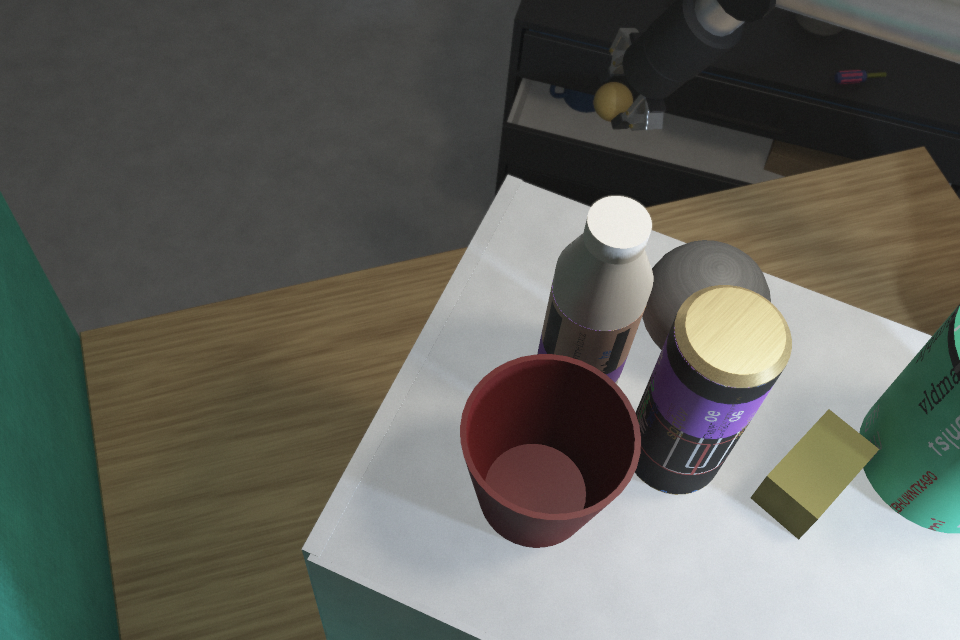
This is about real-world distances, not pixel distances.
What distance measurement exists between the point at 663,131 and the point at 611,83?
84.5 cm

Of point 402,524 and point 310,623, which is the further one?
point 310,623

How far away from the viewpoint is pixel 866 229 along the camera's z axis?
118.6cm

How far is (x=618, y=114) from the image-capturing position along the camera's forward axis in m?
1.11

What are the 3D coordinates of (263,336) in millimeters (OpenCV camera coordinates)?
(-223, 17, 1069)

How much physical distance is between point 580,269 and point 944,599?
10.33 inches

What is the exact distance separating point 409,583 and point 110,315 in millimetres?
1716

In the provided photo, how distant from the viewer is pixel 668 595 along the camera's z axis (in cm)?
53.6

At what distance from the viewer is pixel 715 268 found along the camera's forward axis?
21.89 inches

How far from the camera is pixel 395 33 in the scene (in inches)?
100.05

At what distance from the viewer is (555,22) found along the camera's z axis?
175.1 centimetres

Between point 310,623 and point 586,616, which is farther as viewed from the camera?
point 310,623

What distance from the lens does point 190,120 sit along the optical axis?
236.2 centimetres

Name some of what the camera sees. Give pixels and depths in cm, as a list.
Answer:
- bottle [601, 288]: 49.5 cm
- cup [547, 446]: 57.1 cm

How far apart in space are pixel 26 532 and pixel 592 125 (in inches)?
56.19

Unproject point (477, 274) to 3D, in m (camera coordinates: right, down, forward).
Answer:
(-0.002, -0.028, 0.631)

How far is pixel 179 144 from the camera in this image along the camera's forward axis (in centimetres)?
232.5

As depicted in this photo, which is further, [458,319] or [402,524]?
[458,319]
